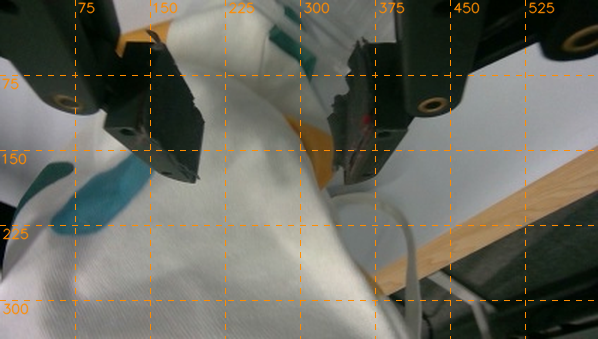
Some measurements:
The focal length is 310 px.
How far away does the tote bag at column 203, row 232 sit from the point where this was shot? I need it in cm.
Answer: Approximately 16.3 cm
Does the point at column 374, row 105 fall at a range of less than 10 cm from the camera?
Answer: Yes
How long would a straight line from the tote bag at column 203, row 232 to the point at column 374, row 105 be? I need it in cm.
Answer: Approximately 12.4 cm
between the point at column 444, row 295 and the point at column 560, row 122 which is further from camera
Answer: The point at column 444, row 295
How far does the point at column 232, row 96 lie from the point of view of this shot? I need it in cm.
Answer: Approximately 17.1 cm
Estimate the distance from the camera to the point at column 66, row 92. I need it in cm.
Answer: Approximately 6.3 cm
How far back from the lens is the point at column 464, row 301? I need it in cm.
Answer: Approximately 157.5 cm
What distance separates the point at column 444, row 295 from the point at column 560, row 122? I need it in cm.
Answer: Approximately 157.1 cm
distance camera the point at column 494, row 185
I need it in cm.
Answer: Approximately 29.2 cm
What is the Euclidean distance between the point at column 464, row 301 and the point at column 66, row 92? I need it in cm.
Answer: Approximately 189.8 cm
